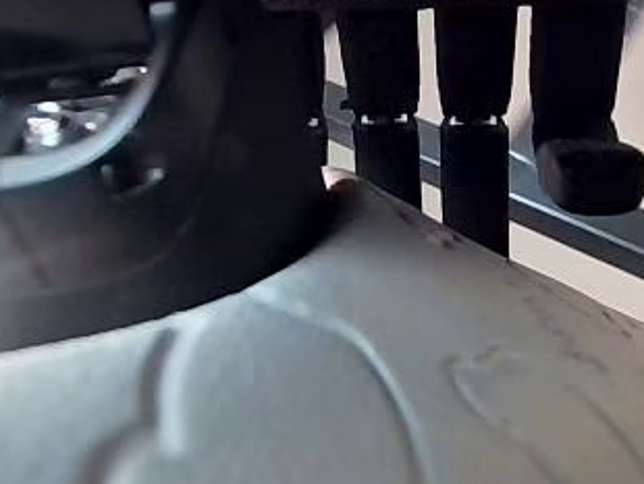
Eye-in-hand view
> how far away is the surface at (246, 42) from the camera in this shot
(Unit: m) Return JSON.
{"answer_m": 0.064}
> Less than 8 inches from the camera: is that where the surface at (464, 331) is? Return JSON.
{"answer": true}
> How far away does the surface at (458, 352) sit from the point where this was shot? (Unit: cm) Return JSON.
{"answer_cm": 7.7}
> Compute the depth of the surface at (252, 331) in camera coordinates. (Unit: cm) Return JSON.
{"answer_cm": 7.2}
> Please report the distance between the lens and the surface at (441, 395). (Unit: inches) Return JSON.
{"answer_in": 2.8}
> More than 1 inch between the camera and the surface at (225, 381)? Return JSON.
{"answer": true}
